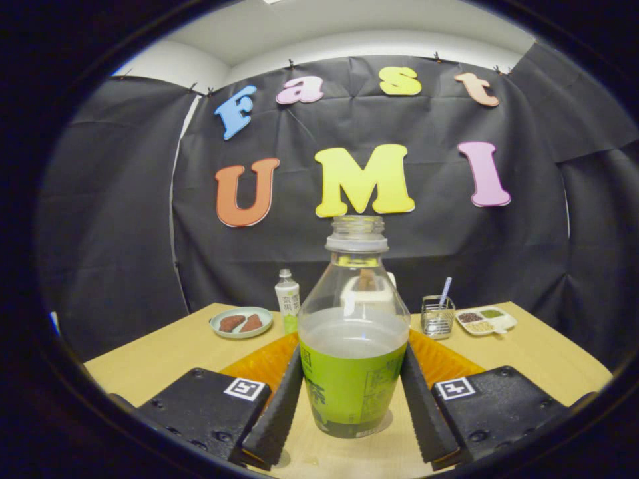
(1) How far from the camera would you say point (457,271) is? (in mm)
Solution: approx. 627 millimeters
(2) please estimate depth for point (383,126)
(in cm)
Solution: approx. 70.9 centimeters
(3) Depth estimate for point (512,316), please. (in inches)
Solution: approx. 15.5 inches
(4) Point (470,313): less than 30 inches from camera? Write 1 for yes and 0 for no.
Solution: 1
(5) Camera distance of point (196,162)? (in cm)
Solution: approx. 90.3 centimeters
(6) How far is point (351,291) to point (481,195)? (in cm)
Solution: approx. 76.1 centimeters
